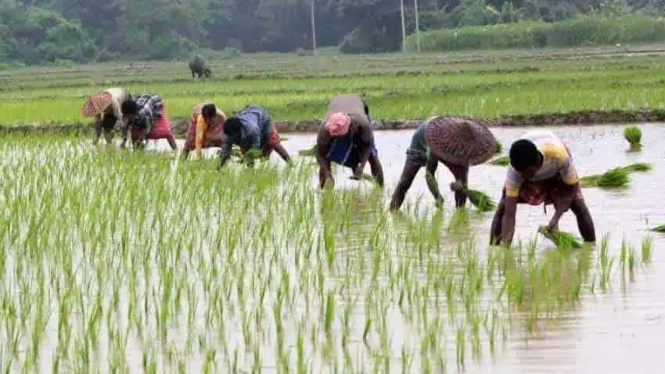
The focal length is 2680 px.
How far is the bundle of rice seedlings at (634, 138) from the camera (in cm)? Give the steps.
Edge pixels: (632, 125), (632, 150)
Actual span ≈ 20.2 cm
Span in pixels = 150 − 125 = 25 px
Depth = focal length × actual span / span in pixels = 2680 × 20.2 / 25 = 2165.4 cm
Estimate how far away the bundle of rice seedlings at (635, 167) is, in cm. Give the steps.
Edge pixels: (623, 167), (651, 166)
Actual span ≈ 19.3 cm
Span in pixels = √((651 − 623)² + (167 − 166)²) = 28 px
Depth = focal length × actual span / span in pixels = 2680 × 19.3 / 28 = 1847.3 cm
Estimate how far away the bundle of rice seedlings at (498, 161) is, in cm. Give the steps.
Edge pixels: (488, 162), (509, 162)
Actual span ≈ 16.1 cm
Span in pixels = 509 − 488 = 21 px
Depth = focal length × actual span / span in pixels = 2680 × 16.1 / 21 = 2054.7 cm
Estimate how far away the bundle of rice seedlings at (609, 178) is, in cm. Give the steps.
Edge pixels: (581, 181), (629, 175)
Actual span ≈ 30.4 cm
Span in pixels = √((629 − 581)² + (181 − 175)²) = 48 px
Depth = focal length × actual span / span in pixels = 2680 × 30.4 / 48 = 1697.3 cm
